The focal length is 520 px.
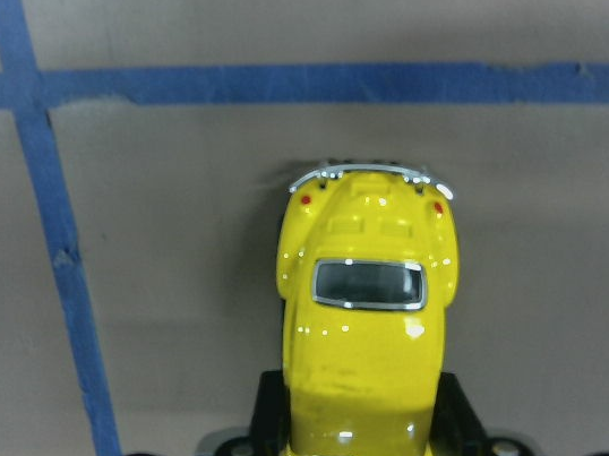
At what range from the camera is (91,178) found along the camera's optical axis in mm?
156

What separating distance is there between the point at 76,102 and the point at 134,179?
0.026 metres

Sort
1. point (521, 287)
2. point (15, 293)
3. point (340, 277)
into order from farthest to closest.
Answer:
1. point (15, 293)
2. point (521, 287)
3. point (340, 277)

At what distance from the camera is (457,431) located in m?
0.124

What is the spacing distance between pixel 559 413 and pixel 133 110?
163 mm

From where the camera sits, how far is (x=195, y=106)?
0.144 metres

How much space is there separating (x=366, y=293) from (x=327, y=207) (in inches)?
0.95

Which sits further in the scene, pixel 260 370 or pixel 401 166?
pixel 260 370

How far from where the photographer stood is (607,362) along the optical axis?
0.529 ft

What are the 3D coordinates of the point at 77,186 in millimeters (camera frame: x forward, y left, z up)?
(157, 68, 13)

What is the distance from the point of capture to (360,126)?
0.467ft

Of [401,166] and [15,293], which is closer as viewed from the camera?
[401,166]

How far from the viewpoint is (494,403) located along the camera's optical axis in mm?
172

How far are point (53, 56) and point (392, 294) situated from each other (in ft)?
0.364

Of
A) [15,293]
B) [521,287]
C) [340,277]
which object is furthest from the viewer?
[15,293]

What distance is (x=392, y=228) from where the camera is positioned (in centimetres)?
13.0

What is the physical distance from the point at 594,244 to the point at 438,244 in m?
0.051

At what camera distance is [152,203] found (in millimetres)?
156

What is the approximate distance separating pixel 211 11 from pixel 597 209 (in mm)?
117

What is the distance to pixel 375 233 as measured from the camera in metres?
0.130

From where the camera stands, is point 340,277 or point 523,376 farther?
point 523,376

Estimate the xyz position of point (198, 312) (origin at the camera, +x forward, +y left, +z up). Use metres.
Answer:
(0.170, 0.034, -0.027)

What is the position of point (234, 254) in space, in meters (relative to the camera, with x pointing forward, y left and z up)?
(0.161, 0.021, -0.008)
